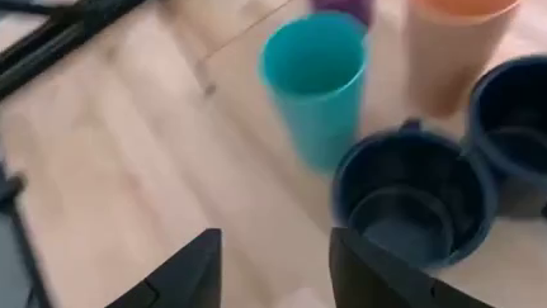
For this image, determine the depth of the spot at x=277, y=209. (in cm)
About 43.1 centimeters.
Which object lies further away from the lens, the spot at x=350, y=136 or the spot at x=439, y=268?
The spot at x=350, y=136.
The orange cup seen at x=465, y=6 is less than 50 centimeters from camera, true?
Yes.
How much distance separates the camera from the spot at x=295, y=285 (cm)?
About 39.2 centimeters.
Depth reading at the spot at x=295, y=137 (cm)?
About 34.9 centimeters.
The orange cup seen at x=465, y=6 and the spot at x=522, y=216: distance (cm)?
About 17.3 centimeters.
